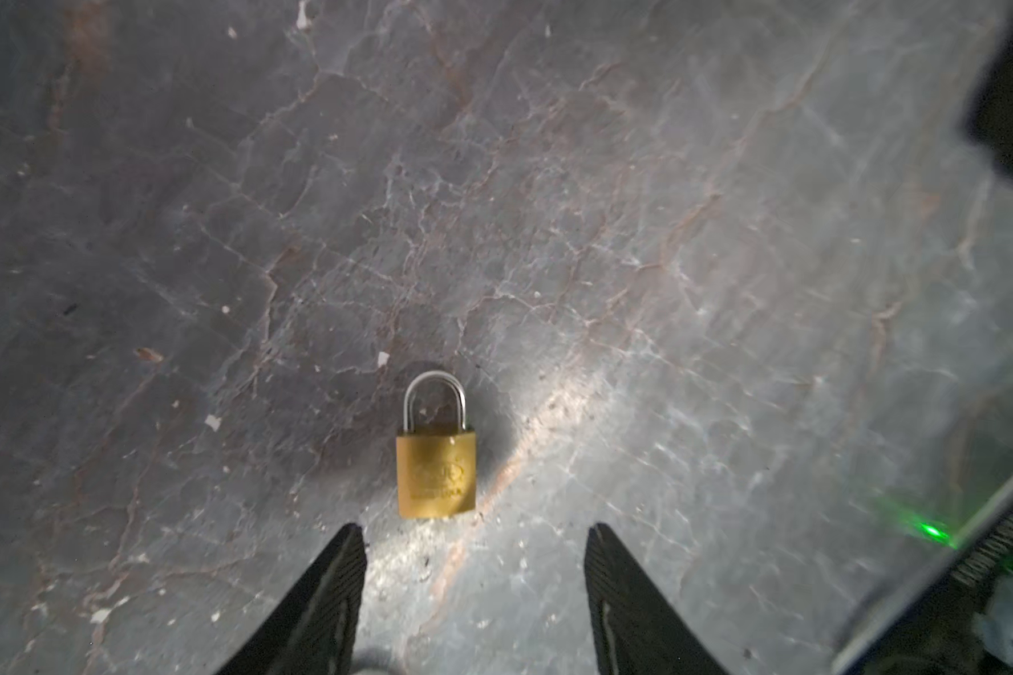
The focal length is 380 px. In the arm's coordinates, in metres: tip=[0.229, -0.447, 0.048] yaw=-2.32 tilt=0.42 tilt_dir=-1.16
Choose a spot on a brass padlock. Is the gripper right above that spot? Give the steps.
Brass padlock: pixel (437, 450)
Going straight down, the gripper lands at: (455, 499)
Error right in the picture: about -0.006 m
Error up in the picture: about 0.015 m
Picture right, in the arm's axes = (cos(yaw), sin(yaw)) = (cos(-2.32), sin(-2.32)) = (-0.681, -0.732)
Picture up, in the arm's axes = (-sin(yaw), cos(yaw)) = (0.732, -0.681)
Move = error right * picture right + error up * picture up = -0.006 * (-0.681, -0.732) + 0.015 * (0.732, -0.681) = (0.015, -0.006) m
Goal = tip + move = (0.229, -0.447) + (0.015, -0.006) = (0.244, -0.453) m
Distance to move = sqrt(0.015^2 + (-0.006)^2) = 0.016 m
Lined up (within 0.02 m)? 0.016 < 0.02, so yes
